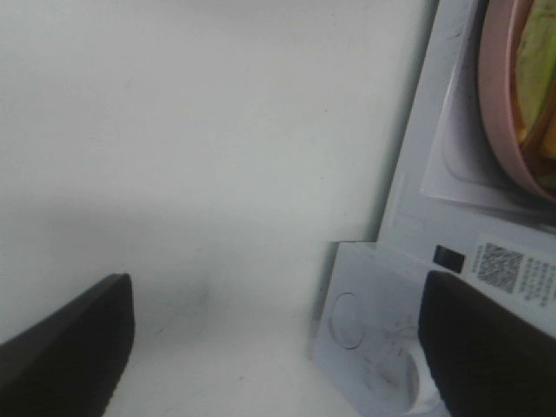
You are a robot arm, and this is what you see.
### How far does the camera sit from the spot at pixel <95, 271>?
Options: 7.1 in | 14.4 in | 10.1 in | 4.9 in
10.1 in

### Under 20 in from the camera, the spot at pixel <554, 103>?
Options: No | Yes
Yes

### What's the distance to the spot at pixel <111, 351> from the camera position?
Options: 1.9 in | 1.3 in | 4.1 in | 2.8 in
4.1 in

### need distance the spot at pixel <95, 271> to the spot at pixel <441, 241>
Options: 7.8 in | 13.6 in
7.8 in

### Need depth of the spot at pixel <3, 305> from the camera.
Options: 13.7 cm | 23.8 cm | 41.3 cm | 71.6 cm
23.8 cm

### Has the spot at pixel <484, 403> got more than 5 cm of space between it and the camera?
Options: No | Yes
Yes

